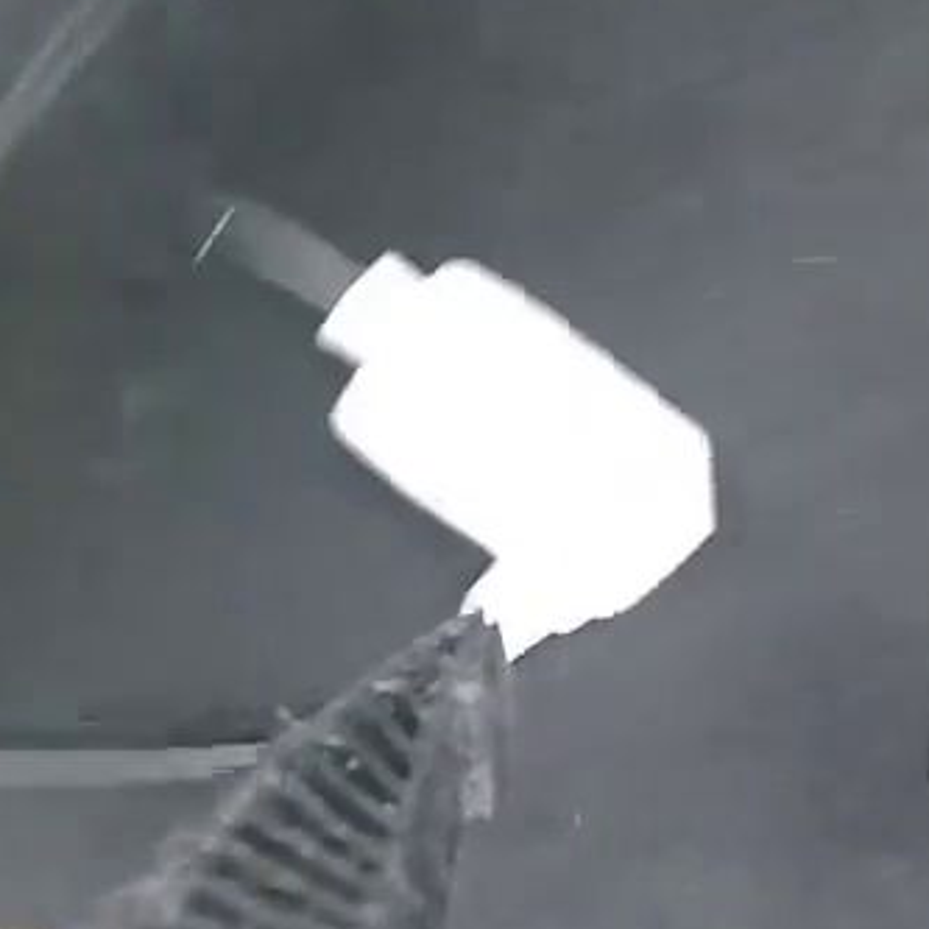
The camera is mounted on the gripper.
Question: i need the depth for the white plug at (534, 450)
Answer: Around 7 inches.

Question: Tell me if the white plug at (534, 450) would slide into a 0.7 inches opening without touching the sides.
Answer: No.

